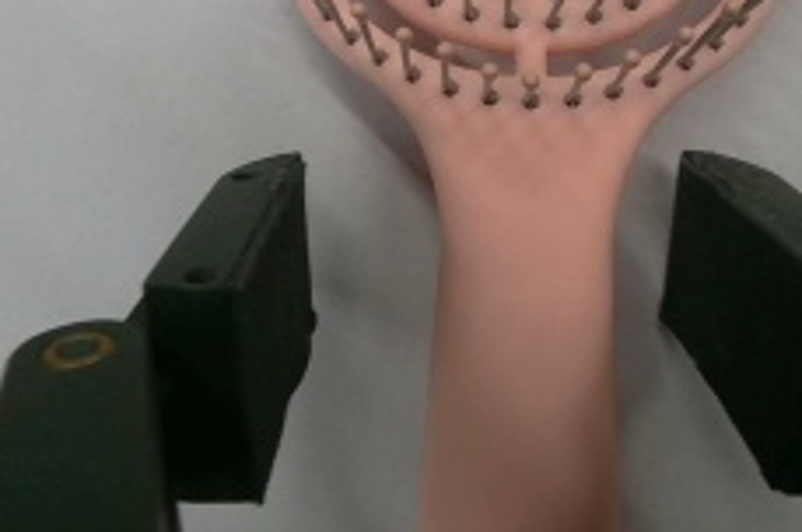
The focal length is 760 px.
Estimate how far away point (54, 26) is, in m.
0.116
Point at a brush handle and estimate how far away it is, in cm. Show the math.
Pixel: (516, 530)
Opposite edges: (432, 399), (614, 401)
Size in pixels = √((614 − 432)² + (401 − 399)²) = 182 px
Actual size ≈ 2.0 cm
Distance from the camera = focal length × actual size ÷ size in pixels = 760 × 2.0 ÷ 182 = 8.4 cm
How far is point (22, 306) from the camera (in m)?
0.116
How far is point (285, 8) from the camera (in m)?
0.113
